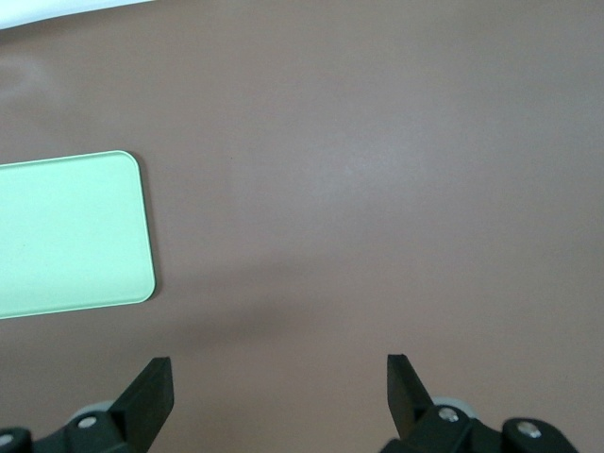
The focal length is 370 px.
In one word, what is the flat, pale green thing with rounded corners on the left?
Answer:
Tray
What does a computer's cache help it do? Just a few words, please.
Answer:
Get frequently used data faster
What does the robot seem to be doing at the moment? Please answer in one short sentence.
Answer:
The gripper is held open above a mostly bare surface, not holding anything.
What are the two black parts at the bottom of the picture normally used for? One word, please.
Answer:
Gripping
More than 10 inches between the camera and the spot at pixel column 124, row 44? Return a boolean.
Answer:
true
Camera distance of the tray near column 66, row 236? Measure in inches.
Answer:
25.0 inches
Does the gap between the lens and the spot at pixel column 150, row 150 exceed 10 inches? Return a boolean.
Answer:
true
